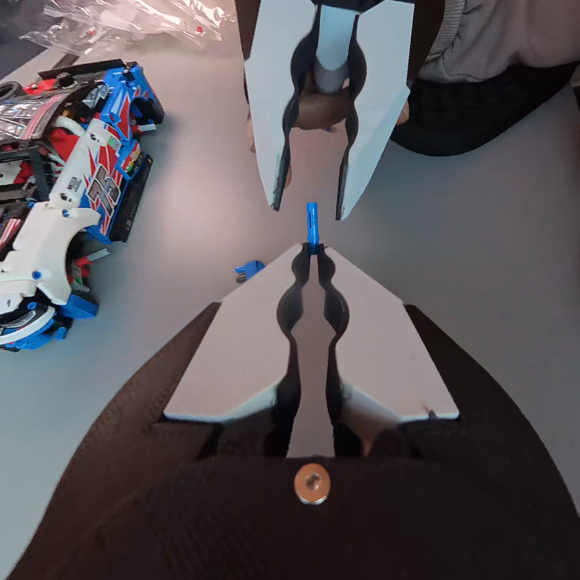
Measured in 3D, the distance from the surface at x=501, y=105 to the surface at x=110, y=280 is 331 mm.
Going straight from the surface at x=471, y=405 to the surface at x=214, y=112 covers 350 mm.
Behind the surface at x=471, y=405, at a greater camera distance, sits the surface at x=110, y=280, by 179 mm.
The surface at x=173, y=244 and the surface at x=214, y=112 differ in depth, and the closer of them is the surface at x=173, y=244.
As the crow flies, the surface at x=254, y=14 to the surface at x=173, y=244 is 164 mm.
